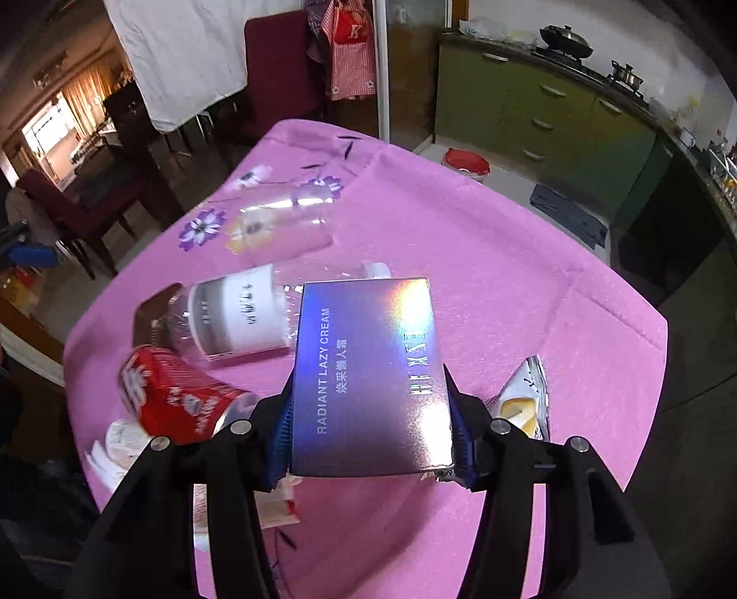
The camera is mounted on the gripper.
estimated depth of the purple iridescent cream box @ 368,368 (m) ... 0.096
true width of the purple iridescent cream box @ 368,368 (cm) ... 5.2
